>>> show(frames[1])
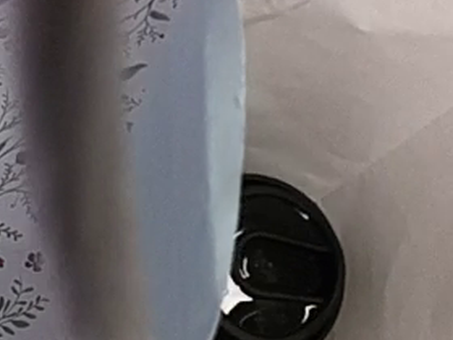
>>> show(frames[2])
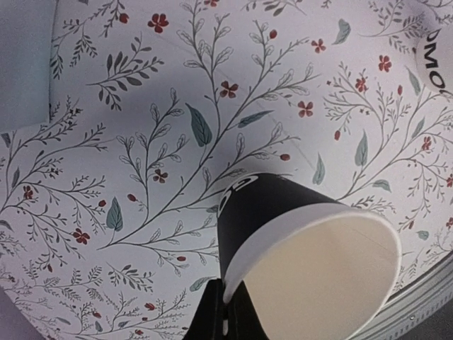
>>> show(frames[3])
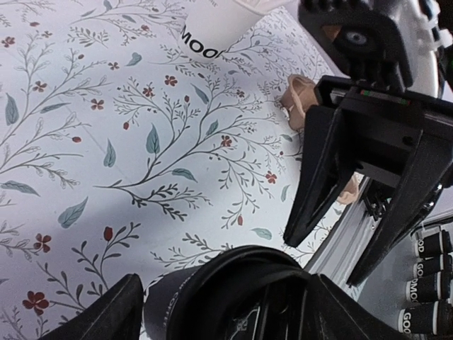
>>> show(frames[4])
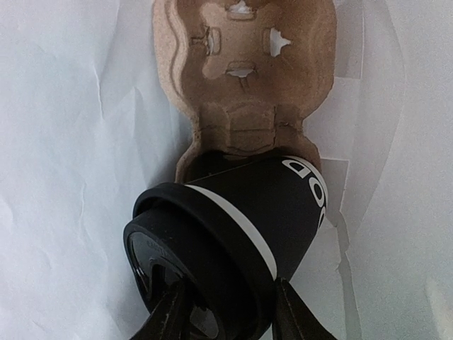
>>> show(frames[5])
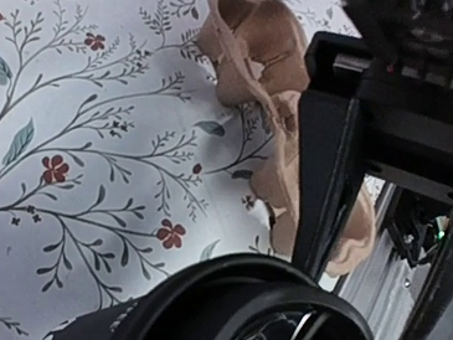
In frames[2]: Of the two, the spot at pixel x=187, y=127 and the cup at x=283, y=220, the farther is the spot at pixel x=187, y=127.
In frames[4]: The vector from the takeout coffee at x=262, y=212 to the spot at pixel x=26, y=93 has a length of 16.5 cm.
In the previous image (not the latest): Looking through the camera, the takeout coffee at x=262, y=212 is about 9.6 cm away.
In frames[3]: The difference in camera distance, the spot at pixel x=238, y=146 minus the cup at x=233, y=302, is 20.5 cm.
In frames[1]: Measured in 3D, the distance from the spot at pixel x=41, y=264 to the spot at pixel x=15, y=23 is 30.4 cm.
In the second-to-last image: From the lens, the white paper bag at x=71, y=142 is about 14.4 cm away.
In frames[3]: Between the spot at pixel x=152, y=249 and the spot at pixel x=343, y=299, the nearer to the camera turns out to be the spot at pixel x=343, y=299.
